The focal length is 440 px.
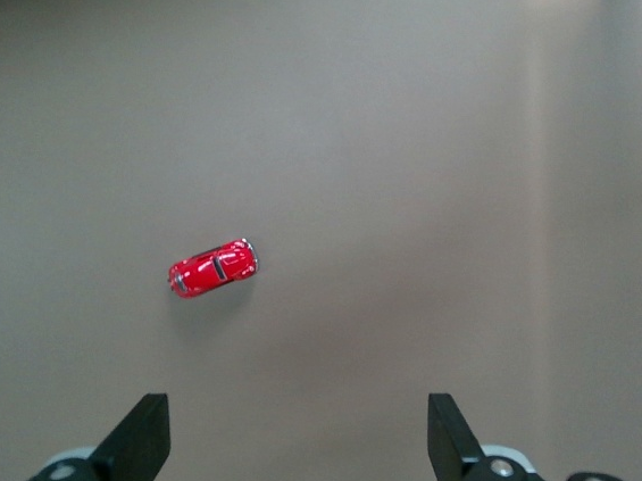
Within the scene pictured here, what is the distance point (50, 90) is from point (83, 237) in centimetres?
18.0

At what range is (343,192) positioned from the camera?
0.544m

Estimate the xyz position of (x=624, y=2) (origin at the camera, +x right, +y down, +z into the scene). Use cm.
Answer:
(36.6, -28.6, 51.8)

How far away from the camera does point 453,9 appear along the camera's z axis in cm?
51.8

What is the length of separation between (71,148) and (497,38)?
21.03 inches

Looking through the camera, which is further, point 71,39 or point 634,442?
point 634,442

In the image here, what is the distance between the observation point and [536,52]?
52.4cm

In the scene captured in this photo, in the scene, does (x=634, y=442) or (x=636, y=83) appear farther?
(x=634, y=442)

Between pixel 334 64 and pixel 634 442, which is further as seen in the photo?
pixel 634 442

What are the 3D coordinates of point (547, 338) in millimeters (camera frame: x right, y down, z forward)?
(295, 127, 568)

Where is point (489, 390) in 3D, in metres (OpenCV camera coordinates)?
(0.221, 0.197, 0.576)

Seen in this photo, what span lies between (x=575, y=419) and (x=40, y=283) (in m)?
0.718

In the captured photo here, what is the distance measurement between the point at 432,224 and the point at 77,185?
1.446 ft

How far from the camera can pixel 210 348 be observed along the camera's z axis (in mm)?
568

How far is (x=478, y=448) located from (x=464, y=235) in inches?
18.17

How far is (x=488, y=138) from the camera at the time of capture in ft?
1.760

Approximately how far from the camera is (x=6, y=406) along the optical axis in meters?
0.575

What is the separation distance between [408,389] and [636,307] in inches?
12.44

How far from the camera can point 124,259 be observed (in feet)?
1.816

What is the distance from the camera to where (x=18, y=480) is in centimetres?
58.6

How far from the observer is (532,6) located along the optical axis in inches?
20.38
